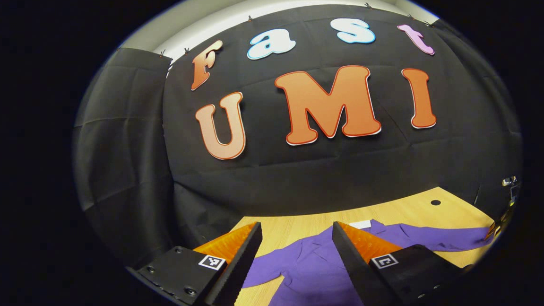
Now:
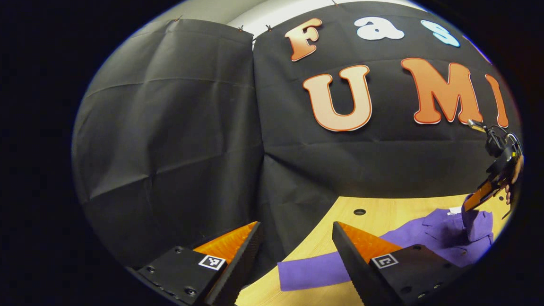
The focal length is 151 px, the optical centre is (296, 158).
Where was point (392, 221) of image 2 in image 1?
[283, 240]
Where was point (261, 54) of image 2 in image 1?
[170, 83]
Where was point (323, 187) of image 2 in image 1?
[228, 209]
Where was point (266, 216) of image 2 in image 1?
[188, 236]
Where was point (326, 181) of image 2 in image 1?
[228, 204]
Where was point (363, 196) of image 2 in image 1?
[264, 215]
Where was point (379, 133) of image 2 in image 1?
[258, 159]
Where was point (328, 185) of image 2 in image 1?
[231, 207]
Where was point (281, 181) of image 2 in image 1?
[192, 206]
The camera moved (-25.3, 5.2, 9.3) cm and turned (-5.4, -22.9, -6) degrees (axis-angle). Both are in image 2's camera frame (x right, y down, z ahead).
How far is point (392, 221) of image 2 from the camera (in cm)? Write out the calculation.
Same point in image 1: (283, 240)
Lens distortion: too large to triangulate
Depth by eye ≈ 47.6 cm
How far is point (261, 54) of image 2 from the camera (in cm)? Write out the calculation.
Same point in image 1: (170, 83)
Lens distortion: too large to triangulate
Depth by eye ≈ 72.2 cm
